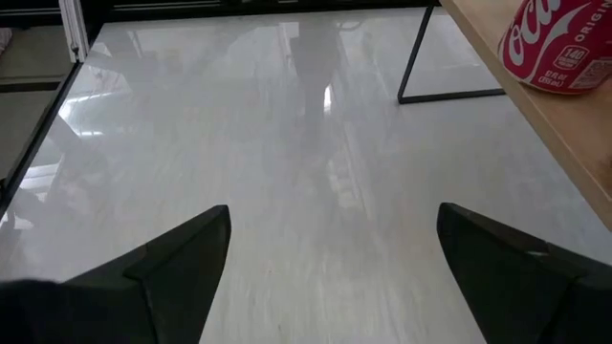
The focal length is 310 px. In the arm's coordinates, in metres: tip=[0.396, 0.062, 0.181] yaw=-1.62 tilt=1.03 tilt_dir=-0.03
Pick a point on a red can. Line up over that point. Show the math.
Red can: pixel (556, 44)
Going straight down, the gripper lands at: (325, 333)
Gap right in the image ≈ 0.139 m
Gap up in the image ≈ 0.120 m
Image right, in the arm's axes = (cos(yaw), sin(yaw)) = (cos(-1.62), sin(-1.62)) = (-0.049, -0.999)
Image up, in the arm's axes = (-sin(yaw), cos(yaw)) = (0.999, -0.049)
Move = gap right * image right + gap up * image up = 0.139 * (-0.049, -0.999) + 0.120 * (0.999, -0.049) = (0.113, -0.145) m
New position = tip + move = (0.396, 0.062) + (0.113, -0.145) = (0.509, -0.083) m
Length of the move = sqrt(0.113^2 + (-0.145)^2) = 0.184 m
Lined up already (within 0.02 m)? 0.184 >= 0.02, so no
